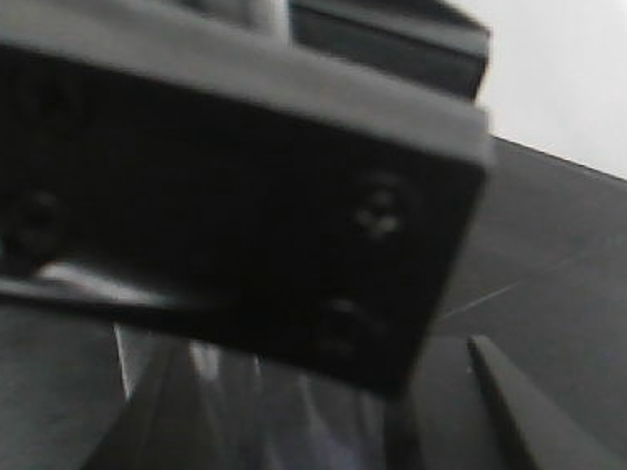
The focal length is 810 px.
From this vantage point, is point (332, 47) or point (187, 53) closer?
point (187, 53)

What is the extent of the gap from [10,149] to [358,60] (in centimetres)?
4.7

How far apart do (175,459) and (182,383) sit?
1.3 centimetres

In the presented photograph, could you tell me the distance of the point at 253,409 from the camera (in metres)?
0.095

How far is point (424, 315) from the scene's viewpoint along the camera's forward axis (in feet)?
0.206

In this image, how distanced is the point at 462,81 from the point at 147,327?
4.3 cm

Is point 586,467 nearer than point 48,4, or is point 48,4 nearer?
point 48,4

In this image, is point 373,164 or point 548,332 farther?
point 548,332

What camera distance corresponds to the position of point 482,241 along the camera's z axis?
2.315 feet

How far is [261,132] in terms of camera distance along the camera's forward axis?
55 mm

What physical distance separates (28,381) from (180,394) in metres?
0.484

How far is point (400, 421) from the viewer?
9.8cm

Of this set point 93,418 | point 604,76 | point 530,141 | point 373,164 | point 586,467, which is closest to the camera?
point 373,164

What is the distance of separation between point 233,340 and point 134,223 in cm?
1.4

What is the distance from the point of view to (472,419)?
10.0 centimetres

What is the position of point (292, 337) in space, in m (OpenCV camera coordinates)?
(-0.002, 0.008, 0.065)

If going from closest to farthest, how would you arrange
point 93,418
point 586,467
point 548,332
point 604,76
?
point 586,467
point 93,418
point 548,332
point 604,76

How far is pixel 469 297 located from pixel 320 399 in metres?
0.542

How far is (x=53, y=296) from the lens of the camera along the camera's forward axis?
0.065 metres

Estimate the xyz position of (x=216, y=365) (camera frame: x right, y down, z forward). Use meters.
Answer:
(-0.011, 0.015, 0.098)

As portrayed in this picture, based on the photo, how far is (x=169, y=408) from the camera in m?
0.098

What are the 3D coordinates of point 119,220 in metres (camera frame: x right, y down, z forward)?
(-0.014, -0.001, 0.060)

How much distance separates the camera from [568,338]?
1.861 feet
